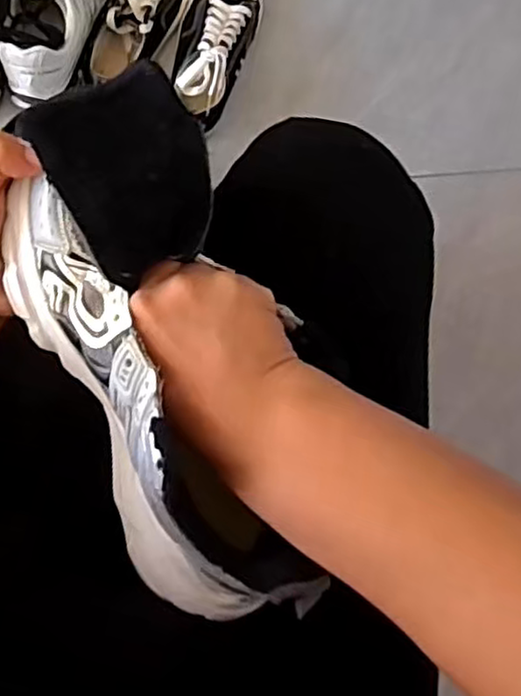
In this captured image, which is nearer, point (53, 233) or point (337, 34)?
point (53, 233)

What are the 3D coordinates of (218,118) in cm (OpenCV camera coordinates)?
(-4.7, -27.3, 79.7)

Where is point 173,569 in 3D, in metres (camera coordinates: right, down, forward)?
(-0.045, 0.100, 0.364)

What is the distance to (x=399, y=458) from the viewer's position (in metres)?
0.300

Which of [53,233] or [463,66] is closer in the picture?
[53,233]

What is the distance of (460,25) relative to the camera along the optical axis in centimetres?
92.1

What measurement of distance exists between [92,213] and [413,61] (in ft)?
2.450

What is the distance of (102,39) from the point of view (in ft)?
2.535

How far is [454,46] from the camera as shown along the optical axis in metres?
0.914

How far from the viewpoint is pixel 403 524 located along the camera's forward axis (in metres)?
0.299

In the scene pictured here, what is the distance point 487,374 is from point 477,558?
64.7cm

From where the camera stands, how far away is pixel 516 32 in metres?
0.931

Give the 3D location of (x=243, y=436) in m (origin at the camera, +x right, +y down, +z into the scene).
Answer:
(-0.009, 0.033, 0.305)

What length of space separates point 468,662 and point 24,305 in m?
0.228

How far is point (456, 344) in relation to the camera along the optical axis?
0.904 metres

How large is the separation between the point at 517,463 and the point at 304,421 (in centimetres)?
67.3

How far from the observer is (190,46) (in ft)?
2.605

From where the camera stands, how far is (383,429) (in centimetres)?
30.3

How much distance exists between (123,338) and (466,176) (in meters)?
0.710

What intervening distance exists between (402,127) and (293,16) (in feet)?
0.666
